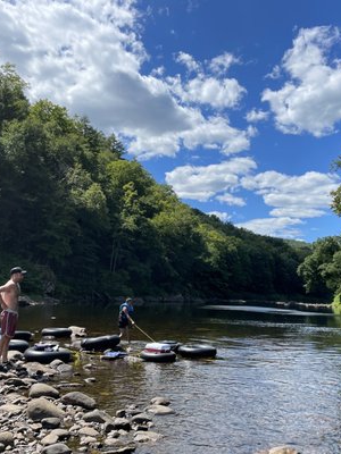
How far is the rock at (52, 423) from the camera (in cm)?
813.7
